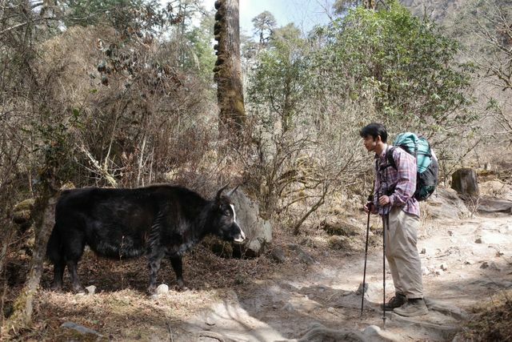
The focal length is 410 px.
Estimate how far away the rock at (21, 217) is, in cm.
659.4
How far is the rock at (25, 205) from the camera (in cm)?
677.0
